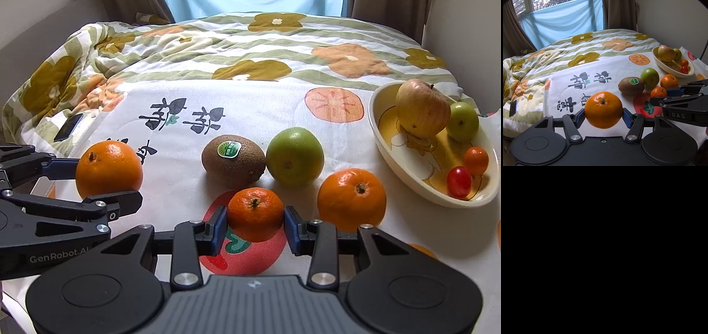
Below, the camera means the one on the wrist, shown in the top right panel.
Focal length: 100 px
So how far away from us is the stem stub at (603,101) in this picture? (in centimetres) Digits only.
12.8
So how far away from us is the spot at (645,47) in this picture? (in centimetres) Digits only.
77.5
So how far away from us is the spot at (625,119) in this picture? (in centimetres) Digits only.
12.0
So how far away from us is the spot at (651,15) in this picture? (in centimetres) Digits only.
86.8
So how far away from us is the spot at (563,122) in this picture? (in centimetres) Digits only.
8.6
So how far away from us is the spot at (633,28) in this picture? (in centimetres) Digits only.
129.5
